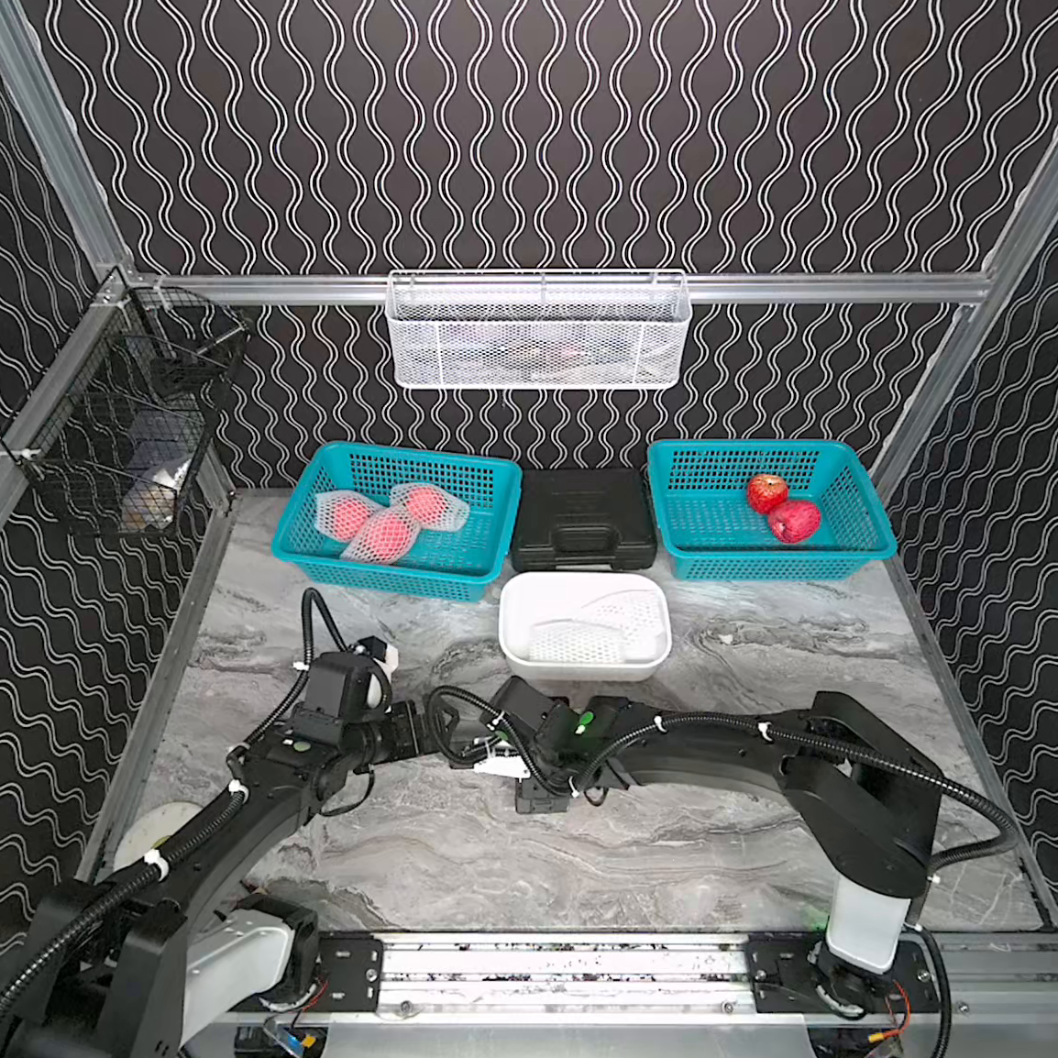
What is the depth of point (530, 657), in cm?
98.0
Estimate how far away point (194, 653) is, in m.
1.025
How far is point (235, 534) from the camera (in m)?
1.170
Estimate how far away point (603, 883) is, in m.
0.826
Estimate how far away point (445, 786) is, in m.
0.900
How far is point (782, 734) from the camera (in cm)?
51.8
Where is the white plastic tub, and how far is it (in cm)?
(560, 625), 98.3 cm
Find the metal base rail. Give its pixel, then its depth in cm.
(650, 991), 75.4 cm
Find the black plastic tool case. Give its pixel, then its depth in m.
(568, 520), 1.114 m
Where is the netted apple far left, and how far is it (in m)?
(340, 512), 1.099 m
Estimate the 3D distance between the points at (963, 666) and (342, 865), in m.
0.933
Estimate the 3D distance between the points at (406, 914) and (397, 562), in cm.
52.1
